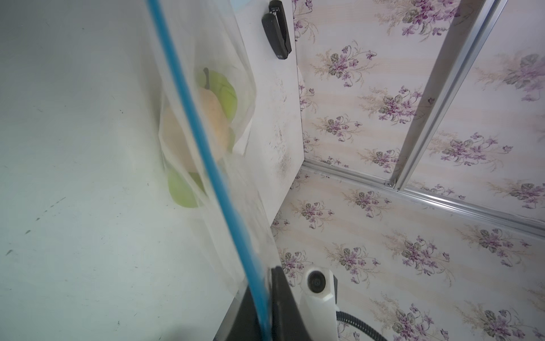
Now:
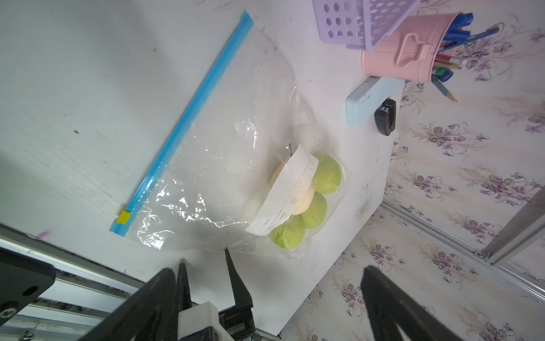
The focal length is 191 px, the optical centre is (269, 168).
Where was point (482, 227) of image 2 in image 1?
[386, 156]
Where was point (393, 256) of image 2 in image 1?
[323, 210]
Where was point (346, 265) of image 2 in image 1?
[280, 235]
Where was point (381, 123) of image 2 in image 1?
[272, 33]
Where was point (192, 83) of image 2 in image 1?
out of view
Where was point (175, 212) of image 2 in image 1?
out of view
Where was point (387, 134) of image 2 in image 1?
[285, 56]
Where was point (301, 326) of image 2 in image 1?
hidden
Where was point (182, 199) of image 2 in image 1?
out of view
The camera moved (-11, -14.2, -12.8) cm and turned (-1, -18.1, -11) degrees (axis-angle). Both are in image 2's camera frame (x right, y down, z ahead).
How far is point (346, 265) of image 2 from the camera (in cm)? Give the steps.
Same point in image 1: (280, 235)
Lens distortion: small, but non-square pixels can throw off triangulation
Depth ≈ 86.1 cm
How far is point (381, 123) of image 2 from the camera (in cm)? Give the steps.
Same point in image 1: (272, 33)
Lens distortion: small, but non-square pixels can throw off triangulation
Depth ≈ 49.9 cm
